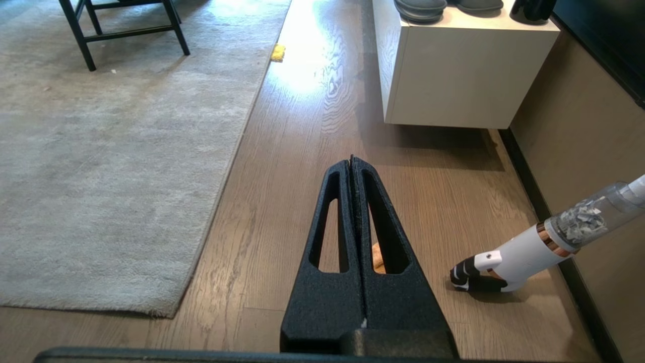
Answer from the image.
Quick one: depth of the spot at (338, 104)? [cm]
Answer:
approximately 124.8 centimeters
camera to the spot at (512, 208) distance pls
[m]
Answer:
approximately 0.921 meters
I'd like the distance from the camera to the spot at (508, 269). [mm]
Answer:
approximately 651 millimeters
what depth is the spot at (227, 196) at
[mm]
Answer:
approximately 939 millimeters
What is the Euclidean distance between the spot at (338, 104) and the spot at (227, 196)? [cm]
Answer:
approximately 57.5 centimeters
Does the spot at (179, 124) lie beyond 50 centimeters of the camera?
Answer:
yes
